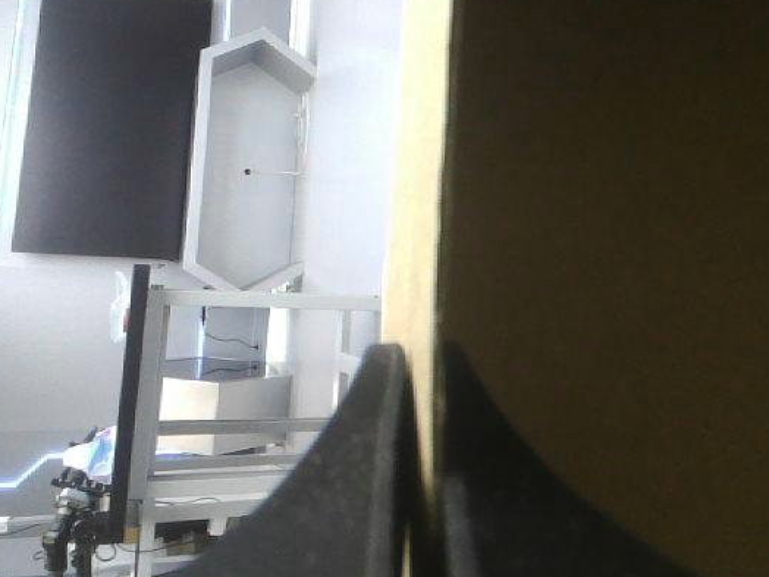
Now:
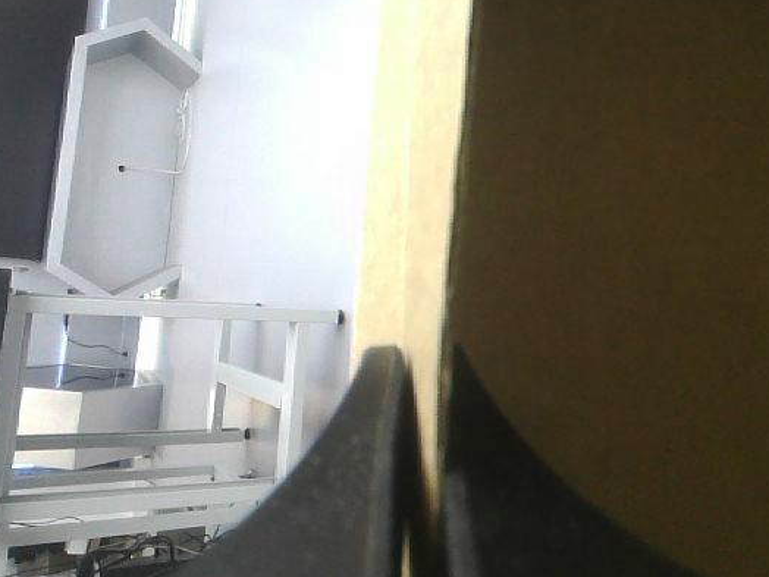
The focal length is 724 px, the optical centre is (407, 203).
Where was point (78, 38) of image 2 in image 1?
[204, 51]
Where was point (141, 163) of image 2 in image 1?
[265, 166]
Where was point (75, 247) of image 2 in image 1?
[209, 247]
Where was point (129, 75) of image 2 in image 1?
[251, 83]
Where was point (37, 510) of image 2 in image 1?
[179, 489]
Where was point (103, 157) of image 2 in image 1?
[231, 162]
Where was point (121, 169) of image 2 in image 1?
[247, 172]
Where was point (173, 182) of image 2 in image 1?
[294, 183]
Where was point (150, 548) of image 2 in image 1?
hidden
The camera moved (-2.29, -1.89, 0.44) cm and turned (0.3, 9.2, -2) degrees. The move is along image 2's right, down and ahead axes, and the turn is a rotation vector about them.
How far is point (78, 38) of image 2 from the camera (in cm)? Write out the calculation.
In image 1: (204, 51)
Lens distortion: small
Without the rotation = (204, 51) rotated by (-0.3, -9.2, 2) degrees = (78, 36)
Parallax in y = 36 - 38 = -2 px, too small to triangulate
Depth ≈ 464.7 cm
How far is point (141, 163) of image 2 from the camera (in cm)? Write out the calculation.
In image 1: (265, 166)
Lens distortion: small
Without the rotation = (265, 166) rotated by (-0.3, -9.2, 2) degrees = (141, 161)
Parallax in y = 161 - 163 = -2 px, too small to triangulate
Depth ≈ 493.3 cm
